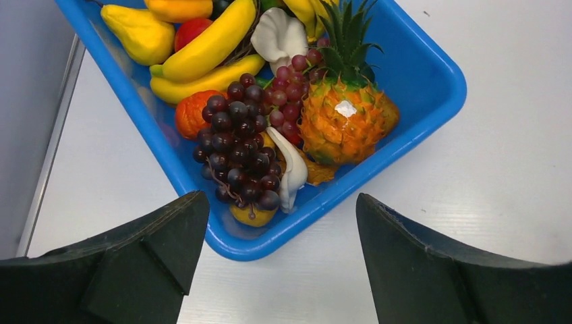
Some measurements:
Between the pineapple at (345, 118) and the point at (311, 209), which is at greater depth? the pineapple at (345, 118)
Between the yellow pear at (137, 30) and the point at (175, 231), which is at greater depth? the yellow pear at (137, 30)
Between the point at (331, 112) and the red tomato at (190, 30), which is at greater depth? the red tomato at (190, 30)
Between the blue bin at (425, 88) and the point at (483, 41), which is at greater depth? the point at (483, 41)
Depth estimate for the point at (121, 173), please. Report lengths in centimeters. 38.8 cm
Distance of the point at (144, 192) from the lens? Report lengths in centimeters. 38.3 cm
